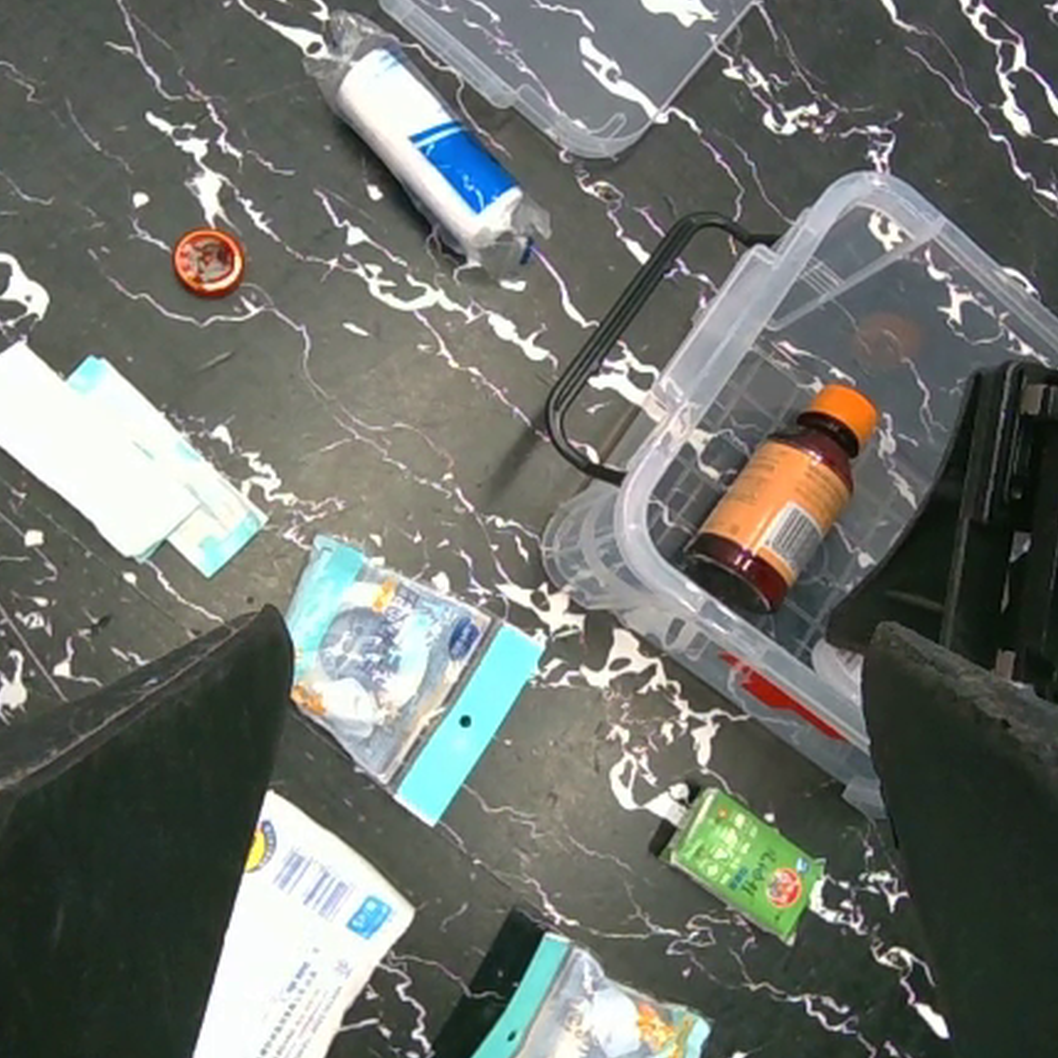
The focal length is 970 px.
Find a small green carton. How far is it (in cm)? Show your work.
Location: (723, 847)
Opposite edges: (685, 819), (807, 903)
Size in pixels = √((807 − 685)² + (903 − 819)²) = 148 px
Physical size ≈ 6.1 cm
Depth = focal length × physical size / size in pixels = 970 × 6.1 / 148 = 40.0 cm
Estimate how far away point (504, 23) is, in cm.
42.5
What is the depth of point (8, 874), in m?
0.078
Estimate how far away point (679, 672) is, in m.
0.413
